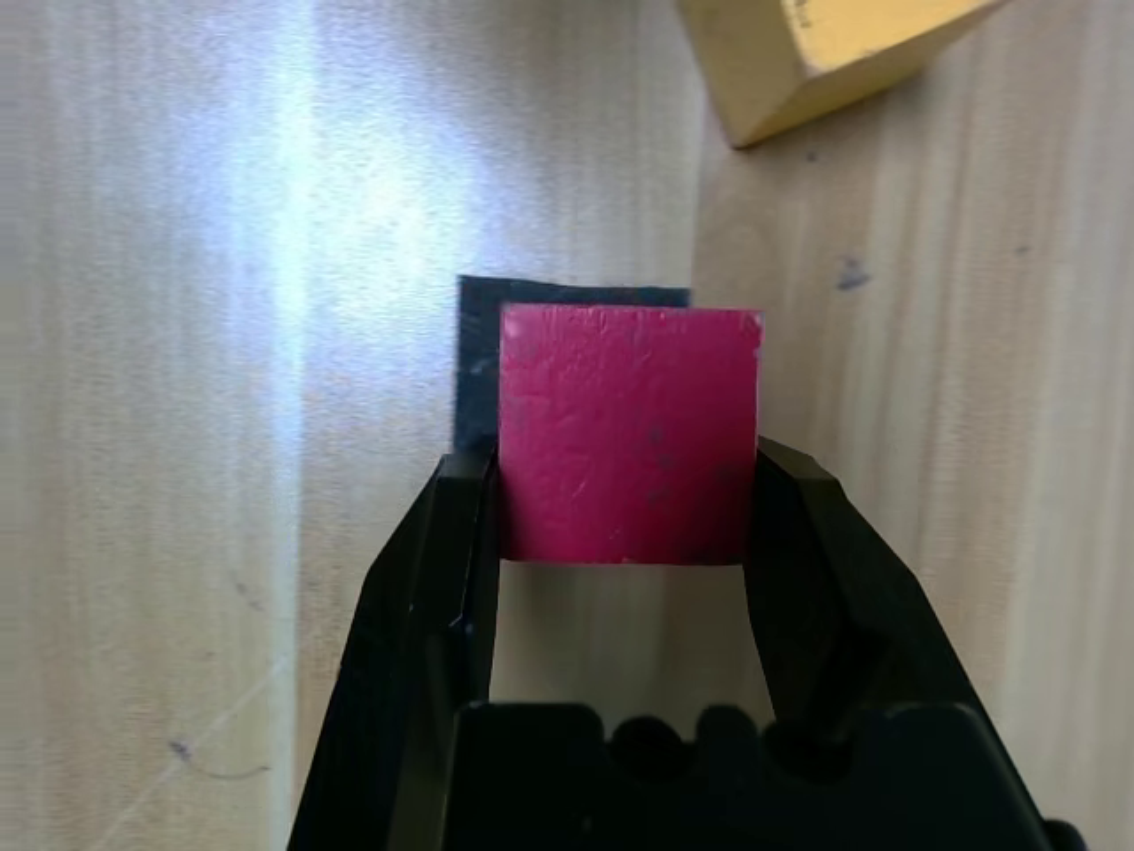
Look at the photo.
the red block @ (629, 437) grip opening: 4.1 centimeters
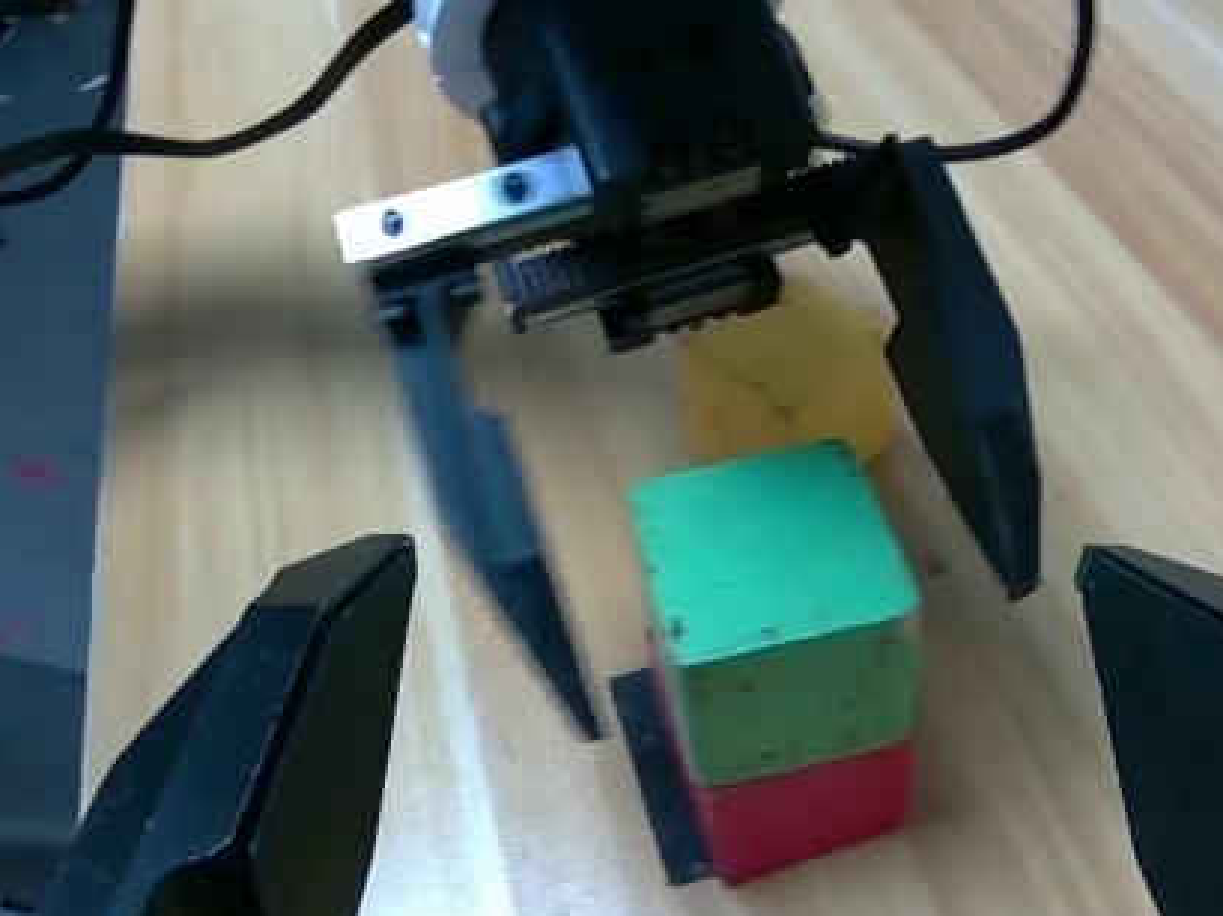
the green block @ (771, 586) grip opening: 4.2 centimeters
